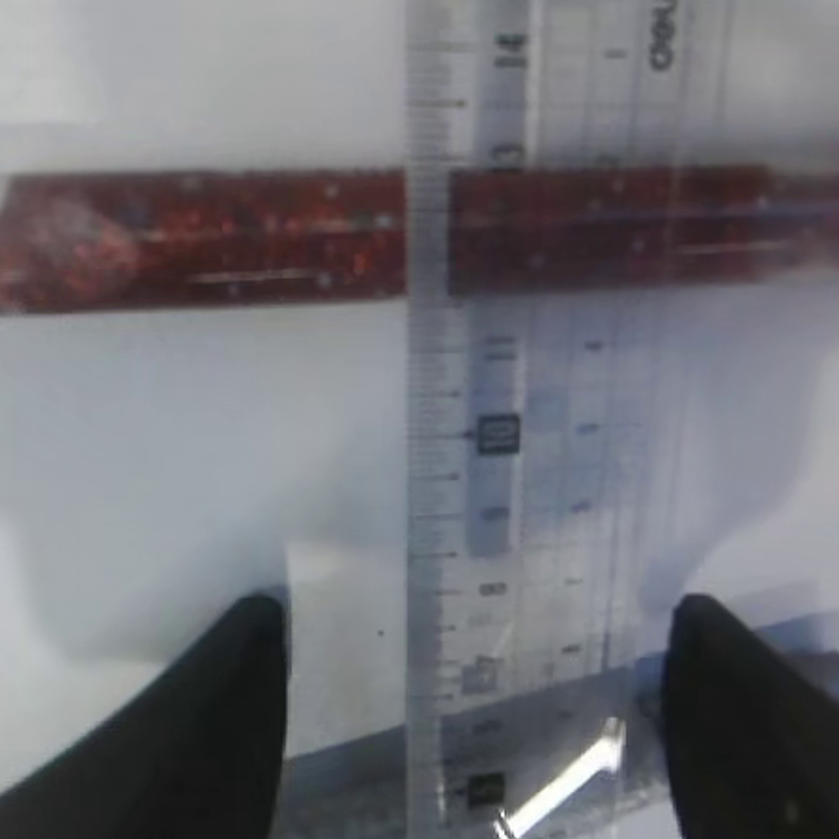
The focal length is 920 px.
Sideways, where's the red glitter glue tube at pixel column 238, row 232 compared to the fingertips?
Best guess: 25 millimeters left.

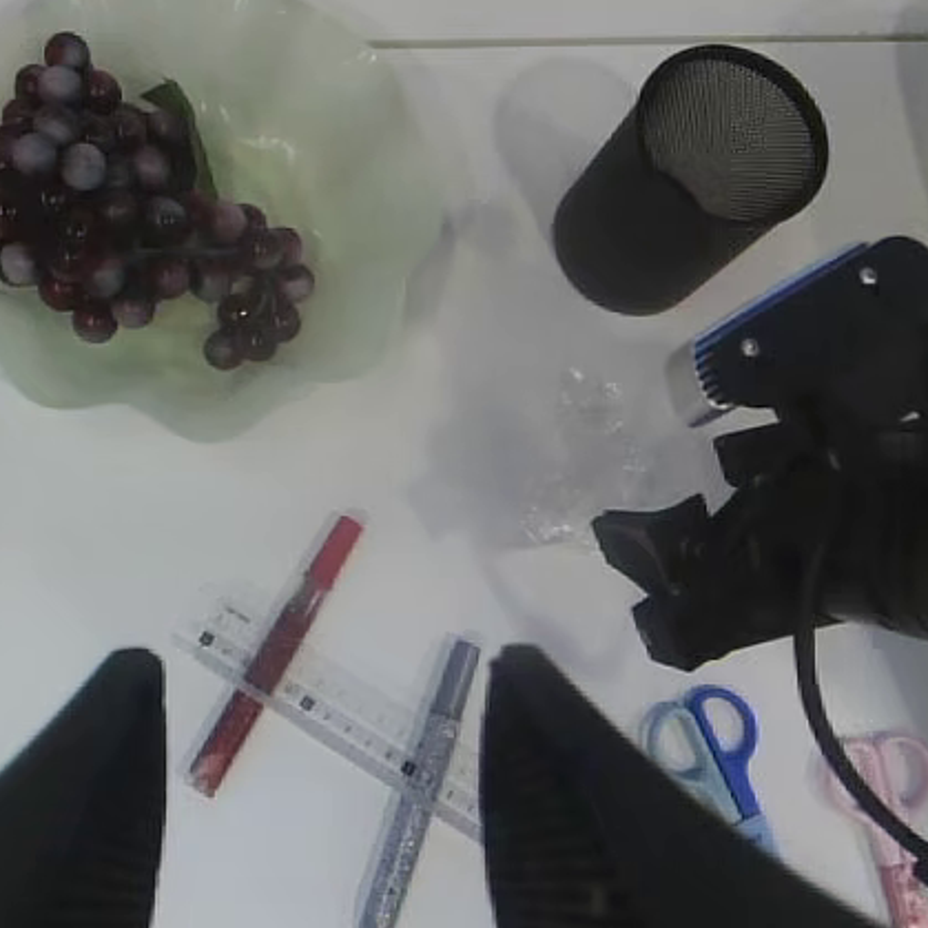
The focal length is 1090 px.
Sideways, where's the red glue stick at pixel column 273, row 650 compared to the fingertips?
Best guess: 18 millimeters left.

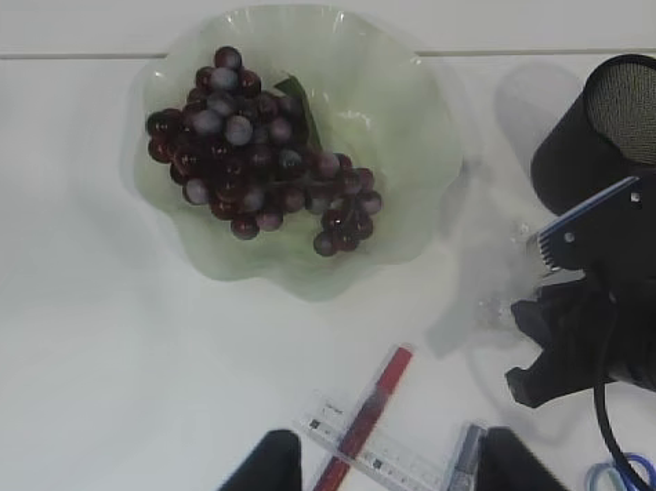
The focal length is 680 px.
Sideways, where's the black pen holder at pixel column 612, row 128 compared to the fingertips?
Best guess: 162 millimeters right.

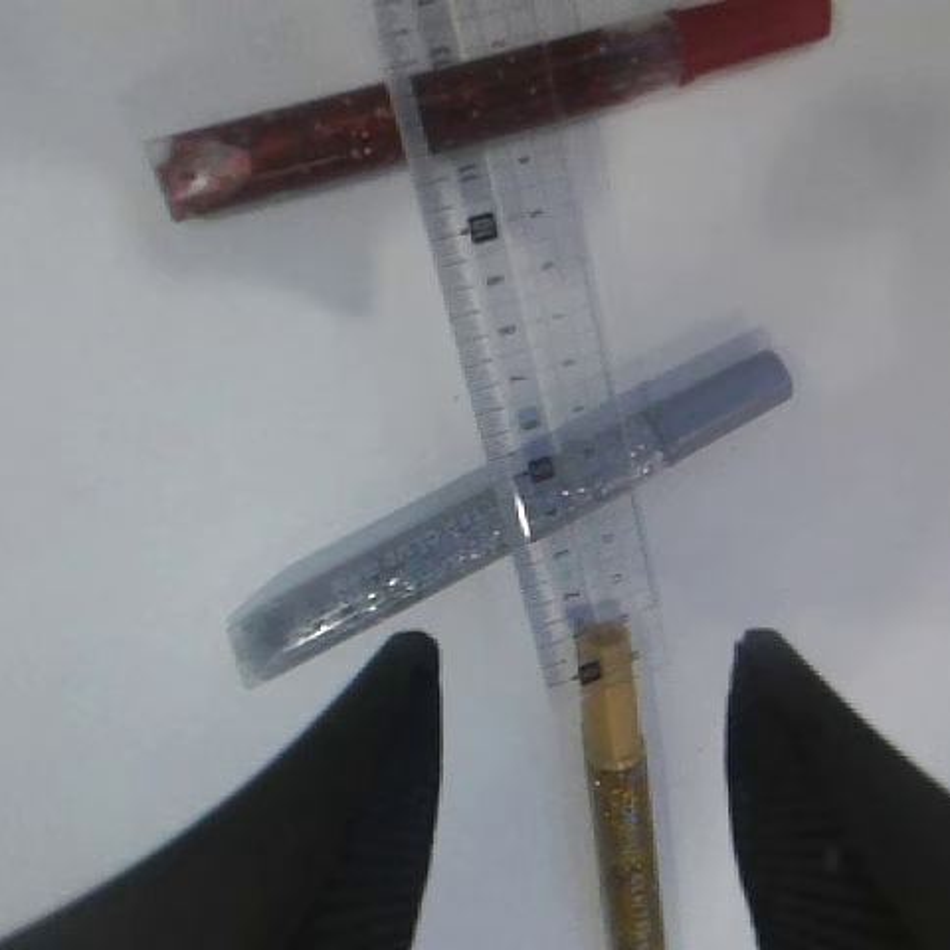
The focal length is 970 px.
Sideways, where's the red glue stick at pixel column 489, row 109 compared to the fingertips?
Best guess: 17 millimeters left.

